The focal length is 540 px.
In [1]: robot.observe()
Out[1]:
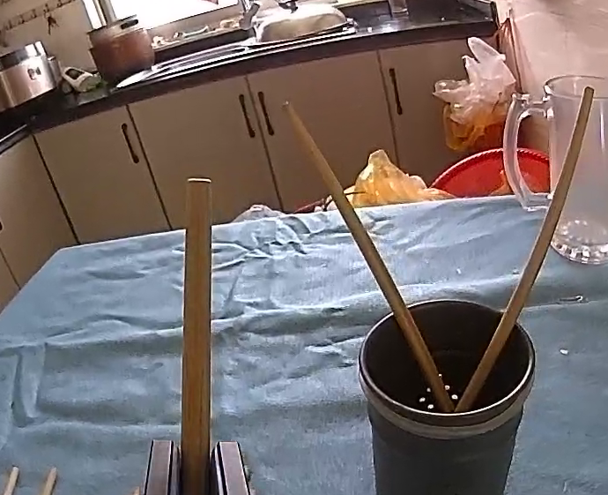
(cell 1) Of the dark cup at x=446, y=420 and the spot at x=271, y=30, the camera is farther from the spot at x=271, y=30.
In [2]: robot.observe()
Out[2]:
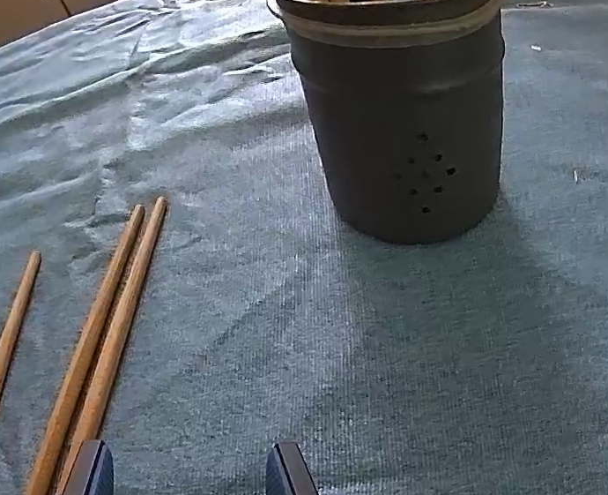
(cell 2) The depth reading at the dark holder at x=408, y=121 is 7 inches.
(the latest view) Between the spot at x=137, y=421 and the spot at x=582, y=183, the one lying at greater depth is the spot at x=582, y=183.
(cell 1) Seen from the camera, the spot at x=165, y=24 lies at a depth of 78 inches.
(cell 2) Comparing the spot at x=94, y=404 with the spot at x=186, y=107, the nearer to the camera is the spot at x=94, y=404.
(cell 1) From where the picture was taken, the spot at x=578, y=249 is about 18 inches away.
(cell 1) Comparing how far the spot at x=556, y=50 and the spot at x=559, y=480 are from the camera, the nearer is the spot at x=559, y=480.
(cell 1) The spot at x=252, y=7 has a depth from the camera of 68 inches.
